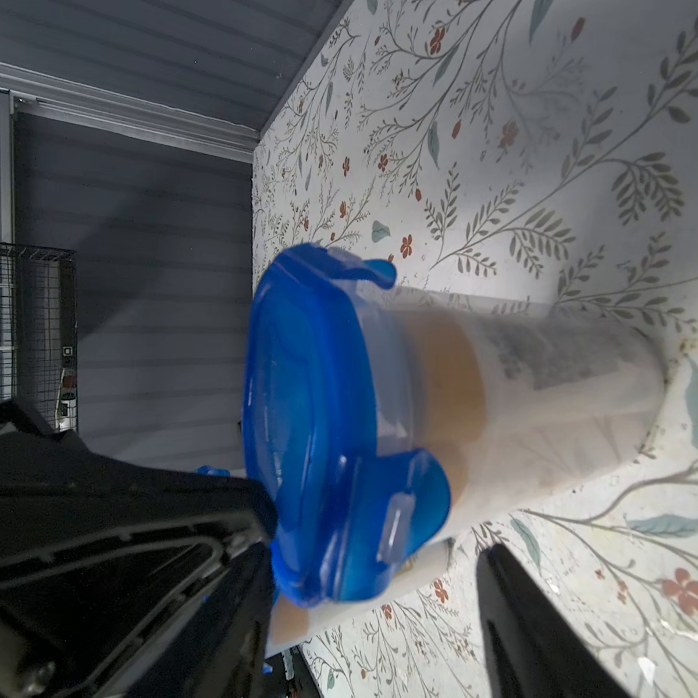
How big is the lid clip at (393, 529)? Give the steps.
True size: about 3.1 cm
Edge pixels: (381, 591), (409, 451)
Size in pixels = sqrt((409 - 381)^2 + (591 - 451)^2) = 143 px
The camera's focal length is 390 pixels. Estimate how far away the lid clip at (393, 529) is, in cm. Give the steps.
Distance = focal length * true size / size in pixels = 390 * 3.1 / 143 = 8.5 cm
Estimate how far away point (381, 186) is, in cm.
34.9
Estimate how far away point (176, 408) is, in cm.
74.1
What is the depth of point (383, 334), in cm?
8.9
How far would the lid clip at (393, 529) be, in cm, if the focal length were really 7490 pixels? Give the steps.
Distance = focal length * true size / size in pixels = 7490 * 3.1 / 143 = 162.4 cm
